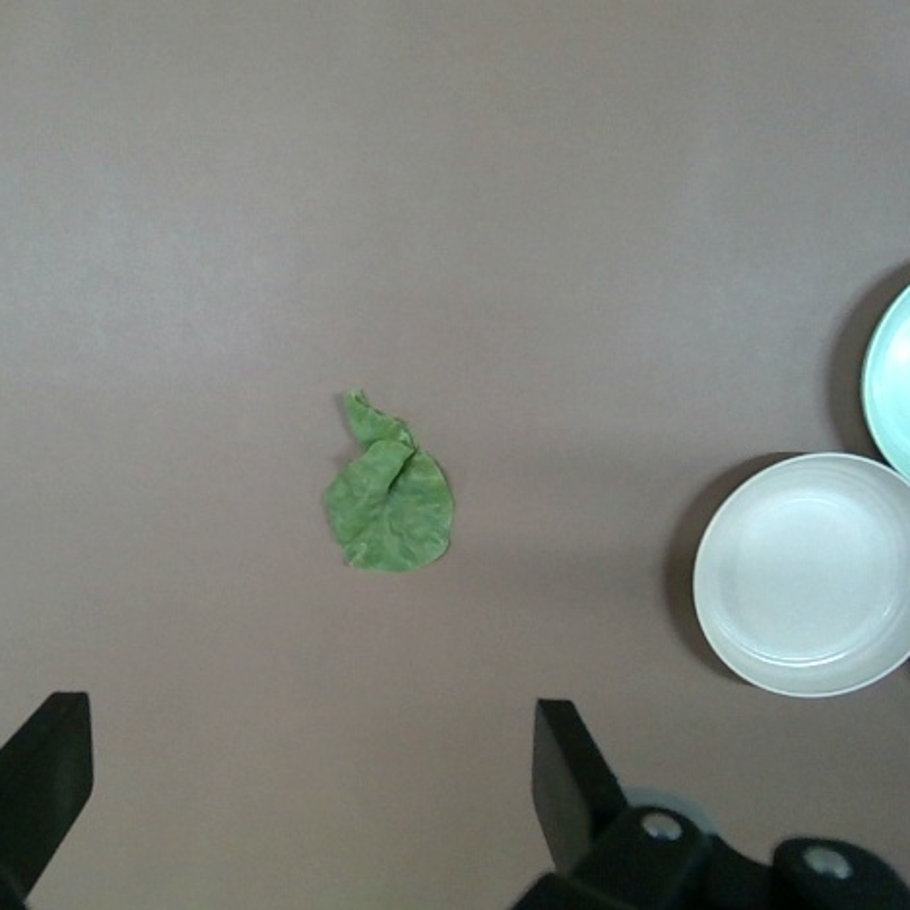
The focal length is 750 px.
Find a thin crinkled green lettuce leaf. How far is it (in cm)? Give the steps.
Position in the image: (387, 503)
Opposite edges: (378, 569), (402, 423)
Apparent span = √((402 − 378)² + (569 − 423)²) = 148 px
Real span ≈ 12.1 cm
Depth = focal length × real span ÷ apparent span = 750 × 12.1 ÷ 148 = 61.3 cm
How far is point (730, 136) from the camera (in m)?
0.570
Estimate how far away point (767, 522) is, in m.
0.598
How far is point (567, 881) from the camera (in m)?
0.087
